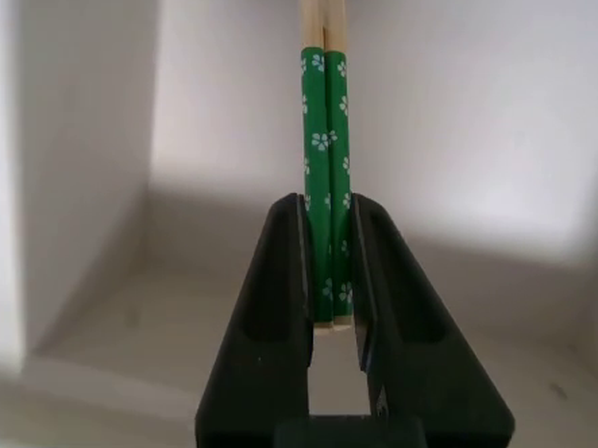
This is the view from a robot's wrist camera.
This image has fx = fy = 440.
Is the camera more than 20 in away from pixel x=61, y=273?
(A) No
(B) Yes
(A) No
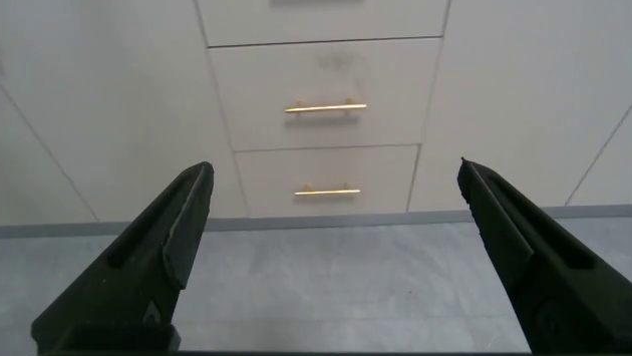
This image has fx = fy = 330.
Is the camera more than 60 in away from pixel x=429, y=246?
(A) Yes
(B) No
(B) No
